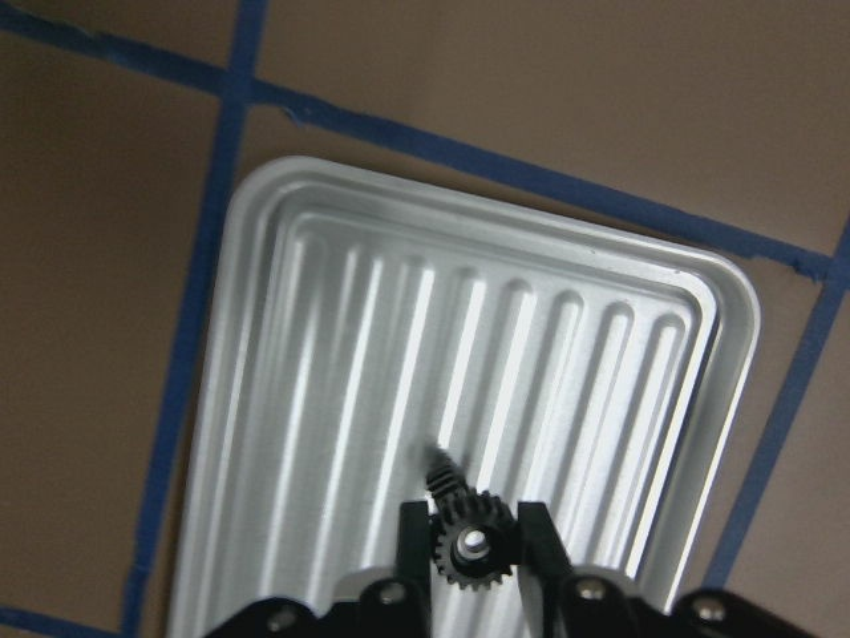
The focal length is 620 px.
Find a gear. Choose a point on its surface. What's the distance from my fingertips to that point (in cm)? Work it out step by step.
Where the fingertips would meet: pixel (473, 542), depth ≈ 16.0 cm
Gear: pixel (473, 524), depth ≈ 15.6 cm
Ahead = object depth - fingertip depth = 15.6 - 16.0 = -0.4 cm
Right of the fingertips ≈ 0.0 cm
Down from the fingertips ≈ -0.6 cm
Total distance = √(ahead² + right² + down²) = √((-0.4)² + 0.0² + (-0.6)²) = 0.7 cm
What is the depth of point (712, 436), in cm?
24.5
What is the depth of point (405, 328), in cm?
23.8
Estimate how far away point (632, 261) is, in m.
0.234
